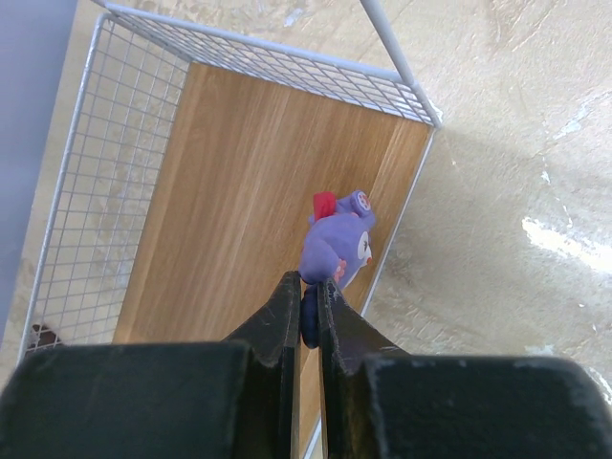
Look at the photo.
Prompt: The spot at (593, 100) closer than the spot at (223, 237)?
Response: Yes.

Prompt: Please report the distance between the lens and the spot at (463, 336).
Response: Approximately 0.214 meters.

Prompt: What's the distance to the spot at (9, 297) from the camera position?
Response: Approximately 0.423 meters.

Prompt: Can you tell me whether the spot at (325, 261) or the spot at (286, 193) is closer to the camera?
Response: The spot at (325, 261).

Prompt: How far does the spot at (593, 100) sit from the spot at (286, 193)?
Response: Approximately 0.175 meters.

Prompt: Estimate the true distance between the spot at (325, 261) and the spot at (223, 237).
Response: Approximately 0.143 meters.

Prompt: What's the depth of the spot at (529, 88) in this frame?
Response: Approximately 0.200 meters.

